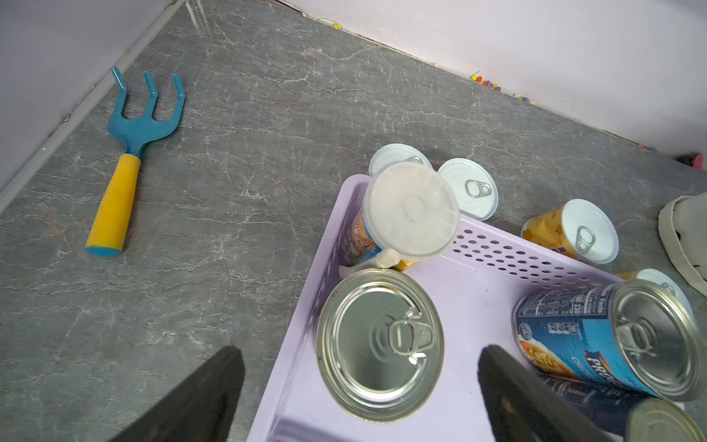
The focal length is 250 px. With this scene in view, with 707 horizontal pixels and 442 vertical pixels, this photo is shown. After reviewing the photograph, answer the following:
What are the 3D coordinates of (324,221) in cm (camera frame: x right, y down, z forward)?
(-3.8, 0.5, 30.1)

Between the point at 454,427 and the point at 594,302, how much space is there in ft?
0.569

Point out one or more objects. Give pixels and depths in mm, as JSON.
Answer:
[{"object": "silver-topped blue can", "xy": [380, 344], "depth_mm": 149}, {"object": "plastic-lidded can", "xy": [411, 214], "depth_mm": 160}]

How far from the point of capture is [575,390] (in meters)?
0.238

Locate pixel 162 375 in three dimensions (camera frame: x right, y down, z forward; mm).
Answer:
(-175, 133, 224)

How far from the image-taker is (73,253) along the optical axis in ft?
0.799

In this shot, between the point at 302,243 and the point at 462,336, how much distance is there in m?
0.207

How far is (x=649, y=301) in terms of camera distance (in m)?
0.209

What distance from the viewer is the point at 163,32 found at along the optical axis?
1.163 ft

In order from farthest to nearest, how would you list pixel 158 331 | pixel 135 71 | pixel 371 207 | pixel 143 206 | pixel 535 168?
pixel 535 168 > pixel 135 71 > pixel 143 206 > pixel 158 331 > pixel 371 207

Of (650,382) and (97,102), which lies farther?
(97,102)

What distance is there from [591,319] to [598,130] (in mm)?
446

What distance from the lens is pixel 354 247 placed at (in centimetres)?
20.3

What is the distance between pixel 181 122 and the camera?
311mm

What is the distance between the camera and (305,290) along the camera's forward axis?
0.194 m

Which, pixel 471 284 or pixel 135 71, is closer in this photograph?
pixel 471 284

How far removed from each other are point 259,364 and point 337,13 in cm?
51.2

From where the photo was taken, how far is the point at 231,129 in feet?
1.053
